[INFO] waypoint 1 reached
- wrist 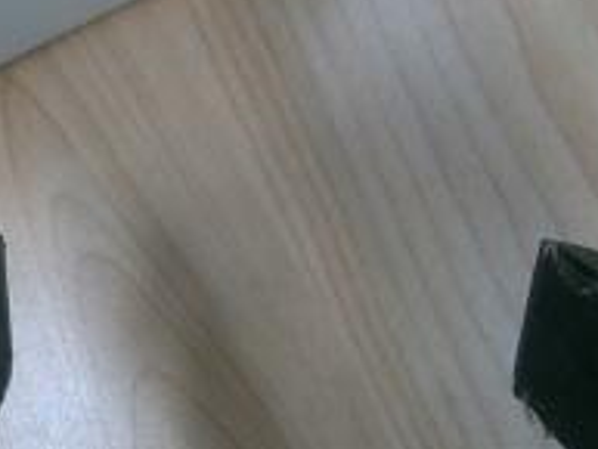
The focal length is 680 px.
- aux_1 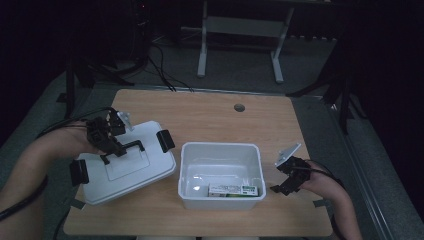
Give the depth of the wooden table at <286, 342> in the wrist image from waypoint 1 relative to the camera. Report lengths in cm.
15.5 cm
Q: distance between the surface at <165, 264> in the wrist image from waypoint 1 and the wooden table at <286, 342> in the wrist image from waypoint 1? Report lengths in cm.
3.3 cm
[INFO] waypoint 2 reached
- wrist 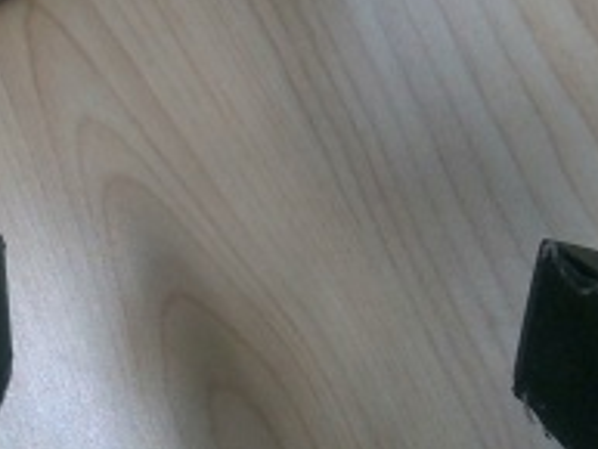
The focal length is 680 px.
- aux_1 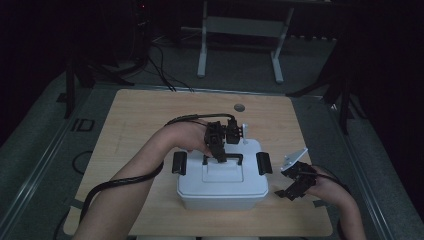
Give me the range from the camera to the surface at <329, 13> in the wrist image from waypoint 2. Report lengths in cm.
15.9 cm
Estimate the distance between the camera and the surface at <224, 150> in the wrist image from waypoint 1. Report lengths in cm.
15.8 cm
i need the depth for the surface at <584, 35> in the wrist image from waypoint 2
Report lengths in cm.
16.5 cm
